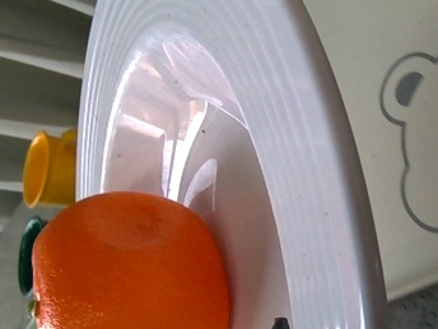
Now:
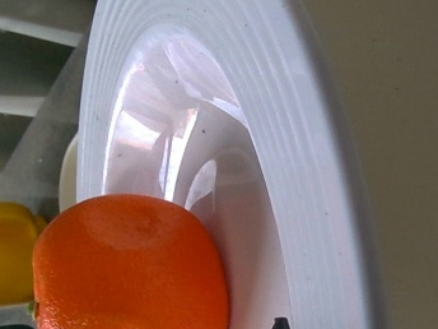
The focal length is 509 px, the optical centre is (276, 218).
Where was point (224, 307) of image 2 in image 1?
moved
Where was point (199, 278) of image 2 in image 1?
moved
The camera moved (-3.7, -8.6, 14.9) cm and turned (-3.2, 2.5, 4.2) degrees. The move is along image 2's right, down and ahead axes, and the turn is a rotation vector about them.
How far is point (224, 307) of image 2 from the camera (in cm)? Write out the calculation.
In image 1: it moved, so can't triangulate
Depth ≈ 15.8 cm
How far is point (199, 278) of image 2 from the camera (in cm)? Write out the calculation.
In image 1: it moved, so can't triangulate
Depth ≈ 15.3 cm
